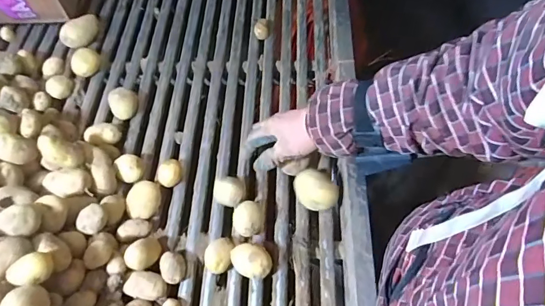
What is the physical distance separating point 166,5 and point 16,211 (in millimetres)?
498

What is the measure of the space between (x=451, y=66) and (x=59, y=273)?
0.478 metres

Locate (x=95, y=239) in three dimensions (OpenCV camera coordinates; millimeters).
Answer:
(-224, 110, 516)

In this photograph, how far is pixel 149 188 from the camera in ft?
1.902

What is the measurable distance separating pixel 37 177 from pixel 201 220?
0.240 m

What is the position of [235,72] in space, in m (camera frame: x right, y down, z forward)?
(-0.067, -0.144, 0.728)

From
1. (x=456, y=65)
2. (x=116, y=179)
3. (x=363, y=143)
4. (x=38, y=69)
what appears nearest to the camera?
(x=456, y=65)

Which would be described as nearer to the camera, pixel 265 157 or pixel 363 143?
pixel 363 143

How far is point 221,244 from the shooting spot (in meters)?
0.531

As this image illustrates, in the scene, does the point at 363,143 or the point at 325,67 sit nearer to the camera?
the point at 363,143

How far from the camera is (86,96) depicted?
70.7 cm

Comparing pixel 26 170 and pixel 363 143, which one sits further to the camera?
pixel 26 170

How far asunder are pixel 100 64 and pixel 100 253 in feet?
1.214

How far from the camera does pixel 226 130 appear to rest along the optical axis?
665 mm

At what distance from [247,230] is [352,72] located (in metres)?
0.300

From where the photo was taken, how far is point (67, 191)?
0.549 m

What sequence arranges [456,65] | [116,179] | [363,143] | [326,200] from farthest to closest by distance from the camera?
[116,179] → [326,200] → [363,143] → [456,65]

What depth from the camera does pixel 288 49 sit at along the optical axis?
76.0cm

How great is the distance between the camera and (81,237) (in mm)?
514

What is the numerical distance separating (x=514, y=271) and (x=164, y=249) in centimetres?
43.9

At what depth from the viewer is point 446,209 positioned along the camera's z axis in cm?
43.6

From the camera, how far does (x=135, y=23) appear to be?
0.800 m

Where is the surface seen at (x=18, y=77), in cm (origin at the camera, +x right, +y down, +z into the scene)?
(-42.5, -12.7, 68.2)
